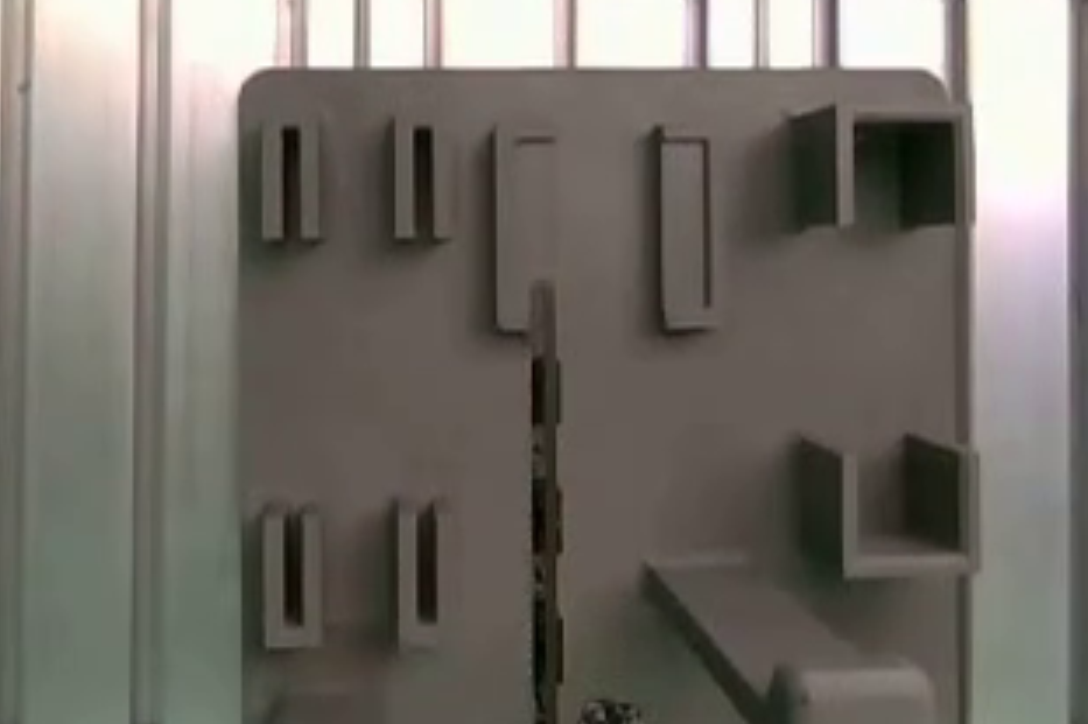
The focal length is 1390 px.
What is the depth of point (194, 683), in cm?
39.6
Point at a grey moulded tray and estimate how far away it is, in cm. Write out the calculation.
Position in the image: (750, 236)
Edges: (239, 457), (966, 445)
Size in the image = √((966 − 239)² + (457 − 445)²) = 727 px
Actual size ≈ 20.3 cm
Distance = focal length × actual size ÷ size in the image = 1390 × 20.3 ÷ 727 = 38.8 cm
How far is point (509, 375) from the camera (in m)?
0.399
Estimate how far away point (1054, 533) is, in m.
0.412
